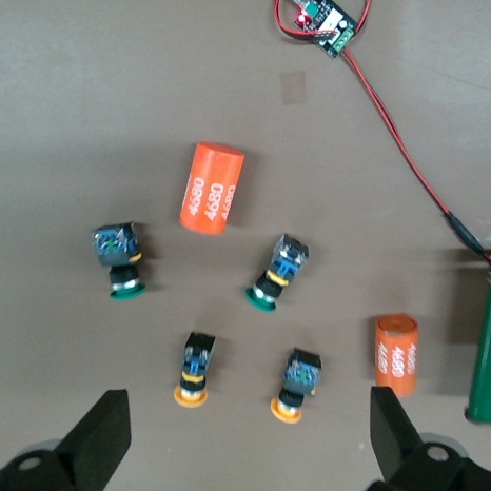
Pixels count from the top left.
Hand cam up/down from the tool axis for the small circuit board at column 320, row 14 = up
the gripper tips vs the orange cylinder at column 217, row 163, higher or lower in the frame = lower
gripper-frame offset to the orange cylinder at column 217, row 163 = left 1.8 in, up 4.6 in, forward 8.8 in
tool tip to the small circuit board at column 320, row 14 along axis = 8.7 in
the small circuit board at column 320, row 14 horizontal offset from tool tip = right 1.9 in
